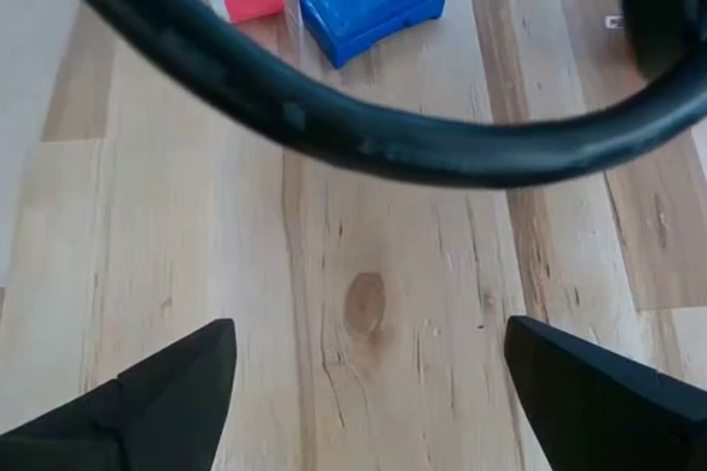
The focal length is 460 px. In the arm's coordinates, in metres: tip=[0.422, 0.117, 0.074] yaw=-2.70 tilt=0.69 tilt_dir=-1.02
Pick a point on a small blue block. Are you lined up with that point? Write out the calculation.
Small blue block: pixel (348, 23)
Going straight down, the gripper lands at: (381, 367)
Offset right in the picture ≈ -0.010 m
Offset up in the picture ≈ 0.151 m
Picture right, in the arm's axes = (cos(yaw), sin(yaw)) = (cos(-2.70), sin(-2.70)) = (-0.904, -0.427)
Picture up, in the arm's axes = (-sin(yaw), cos(yaw)) = (0.427, -0.904)
Move = offset right × picture right + offset up × picture up = -0.010 × (-0.904, -0.427) + 0.151 × (0.427, -0.904) = (0.074, -0.132) m
Target = tip + move = (0.422, 0.117) + (0.074, -0.132) = (0.496, -0.015) m
Distance to move = √(0.074² + (-0.132)²) = 0.151 m
Lined up (within 0.02 m)? 0.151 ≥ 0.02, so no
